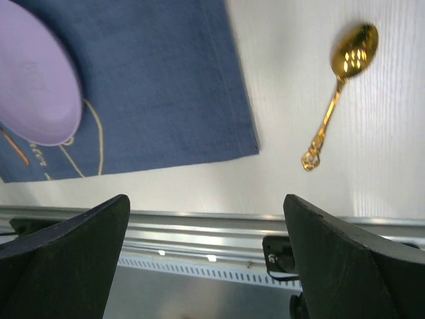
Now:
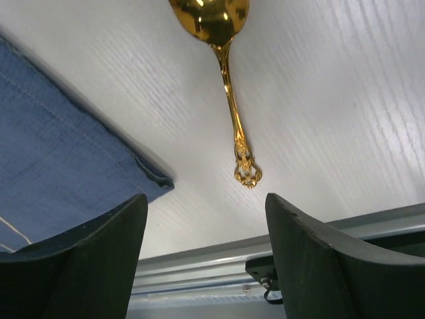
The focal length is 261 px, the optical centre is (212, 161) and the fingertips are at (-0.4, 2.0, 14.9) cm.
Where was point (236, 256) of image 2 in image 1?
[254, 229]
